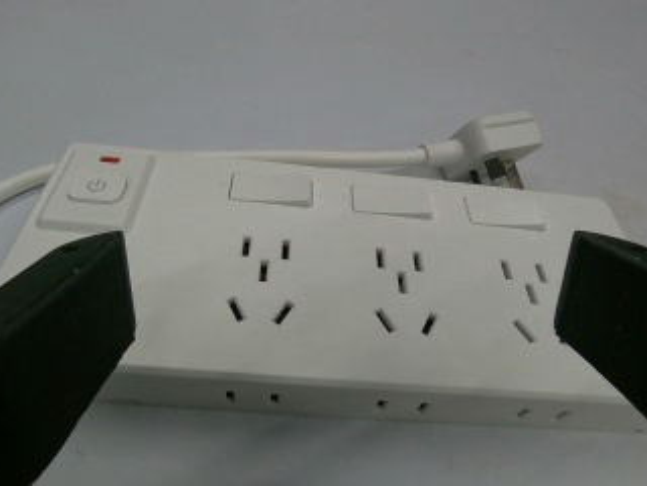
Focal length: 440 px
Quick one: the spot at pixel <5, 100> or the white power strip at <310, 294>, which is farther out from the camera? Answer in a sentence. From the camera's viewpoint, the farther of the white power strip at <310, 294> and the spot at pixel <5, 100> is the spot at pixel <5, 100>.
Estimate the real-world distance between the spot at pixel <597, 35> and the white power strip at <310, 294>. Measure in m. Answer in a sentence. Taking depth into account, the spot at pixel <597, 35> and the white power strip at <310, 294> are 0.364 m apart.
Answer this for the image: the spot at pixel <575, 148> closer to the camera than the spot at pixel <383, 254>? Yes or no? no
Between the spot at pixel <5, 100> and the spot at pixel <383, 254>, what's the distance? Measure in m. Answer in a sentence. A string stretched from the spot at pixel <5, 100> to the spot at pixel <383, 254> would measure 0.197 m.
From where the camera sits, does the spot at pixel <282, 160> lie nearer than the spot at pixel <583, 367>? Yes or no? no
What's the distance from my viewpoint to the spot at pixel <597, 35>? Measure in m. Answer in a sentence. Looking through the camera, the spot at pixel <597, 35> is about 0.356 m away.
